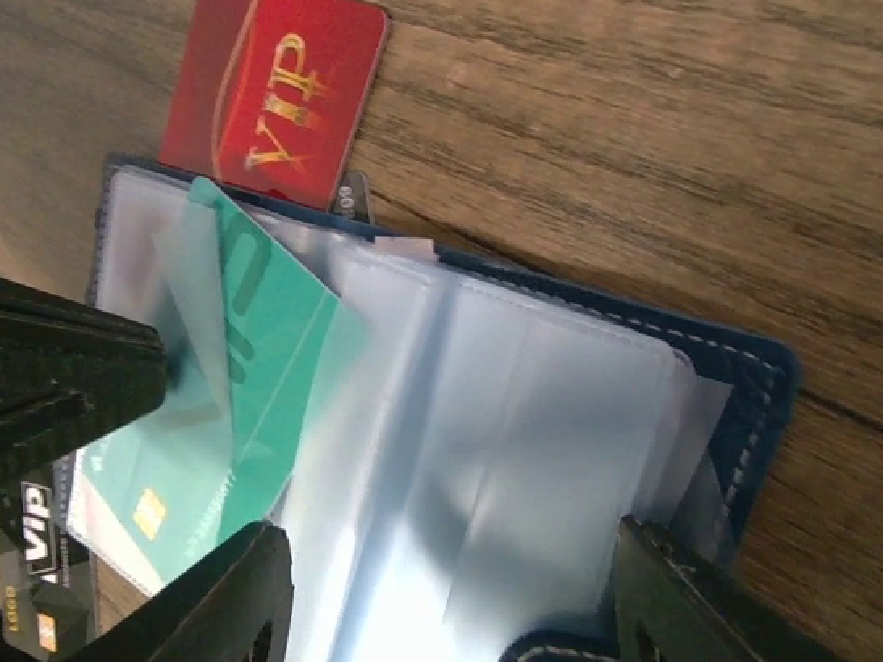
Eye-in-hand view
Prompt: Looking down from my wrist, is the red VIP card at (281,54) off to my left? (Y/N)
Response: Y

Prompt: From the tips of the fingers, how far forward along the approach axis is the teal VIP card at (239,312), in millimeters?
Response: Approx. 46 millimeters.

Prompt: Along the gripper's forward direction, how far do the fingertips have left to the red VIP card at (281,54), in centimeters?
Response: 7.0 centimeters ahead.

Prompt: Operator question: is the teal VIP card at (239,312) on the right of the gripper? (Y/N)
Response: N

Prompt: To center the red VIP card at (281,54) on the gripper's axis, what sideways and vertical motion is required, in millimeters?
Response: Aligning the claw with the red VIP card at (281,54) in the gripper frame takes 36 millimeters left and 69 millimeters up.

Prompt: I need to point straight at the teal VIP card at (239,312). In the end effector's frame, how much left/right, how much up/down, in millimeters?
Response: The gripper should go 44 millimeters left and 21 millimeters up.

